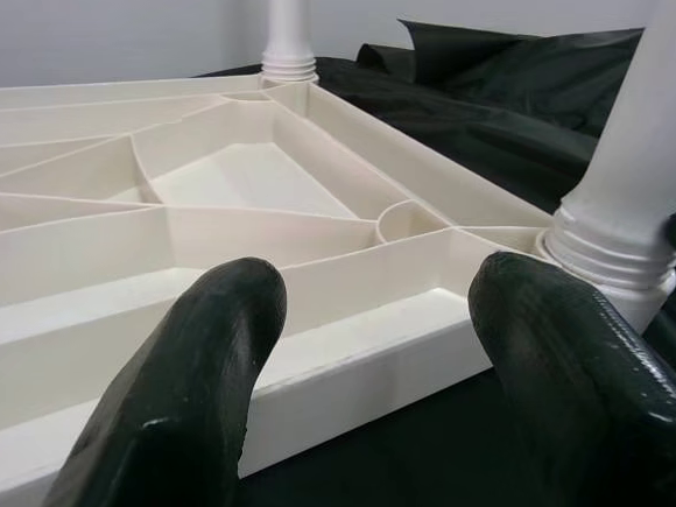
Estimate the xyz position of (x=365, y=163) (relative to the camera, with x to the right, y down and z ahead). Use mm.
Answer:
(16, -51, 271)

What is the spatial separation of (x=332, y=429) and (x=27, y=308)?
13.1 cm

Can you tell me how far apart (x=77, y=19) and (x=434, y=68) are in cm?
37.7

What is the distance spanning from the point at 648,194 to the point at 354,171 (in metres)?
0.15

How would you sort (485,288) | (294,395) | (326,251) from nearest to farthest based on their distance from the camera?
1. (485,288)
2. (294,395)
3. (326,251)

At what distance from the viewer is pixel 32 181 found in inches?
9.72

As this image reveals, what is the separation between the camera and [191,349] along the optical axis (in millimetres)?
64

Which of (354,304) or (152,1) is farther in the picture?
(152,1)

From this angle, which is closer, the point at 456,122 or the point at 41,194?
the point at 41,194

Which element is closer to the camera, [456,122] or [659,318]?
[659,318]

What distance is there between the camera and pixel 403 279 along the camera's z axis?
0.19 m

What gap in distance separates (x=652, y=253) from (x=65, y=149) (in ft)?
0.96

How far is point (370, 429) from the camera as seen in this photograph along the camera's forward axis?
16.2 cm

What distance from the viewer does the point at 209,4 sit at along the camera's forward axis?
20.23 inches

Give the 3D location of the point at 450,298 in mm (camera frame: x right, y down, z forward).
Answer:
(47, 19, 197)

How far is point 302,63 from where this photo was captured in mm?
385

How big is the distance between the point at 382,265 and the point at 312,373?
0.06 metres

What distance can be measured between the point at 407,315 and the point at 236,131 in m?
0.23

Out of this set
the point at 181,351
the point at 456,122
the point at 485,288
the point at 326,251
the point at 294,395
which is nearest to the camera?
the point at 181,351

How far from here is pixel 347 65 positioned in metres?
0.58

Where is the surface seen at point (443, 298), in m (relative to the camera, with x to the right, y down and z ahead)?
(0.044, 0.019, 0.197)

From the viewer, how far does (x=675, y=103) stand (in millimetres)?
150

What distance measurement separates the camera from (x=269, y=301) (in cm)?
9.0
